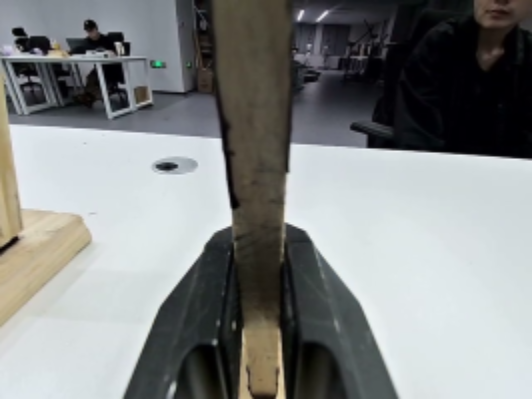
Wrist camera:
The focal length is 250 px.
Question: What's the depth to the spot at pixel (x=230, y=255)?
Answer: 0.070 metres

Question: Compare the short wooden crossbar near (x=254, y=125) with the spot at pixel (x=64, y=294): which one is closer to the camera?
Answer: the short wooden crossbar near (x=254, y=125)

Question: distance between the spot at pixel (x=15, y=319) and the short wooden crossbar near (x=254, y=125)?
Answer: 0.163 metres

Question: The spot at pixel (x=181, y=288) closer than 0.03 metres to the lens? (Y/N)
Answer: N

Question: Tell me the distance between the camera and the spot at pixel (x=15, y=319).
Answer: 0.128 metres

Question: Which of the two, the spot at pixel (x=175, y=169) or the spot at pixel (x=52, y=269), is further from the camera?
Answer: the spot at pixel (x=175, y=169)

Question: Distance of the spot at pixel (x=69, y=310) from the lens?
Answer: 0.135 metres

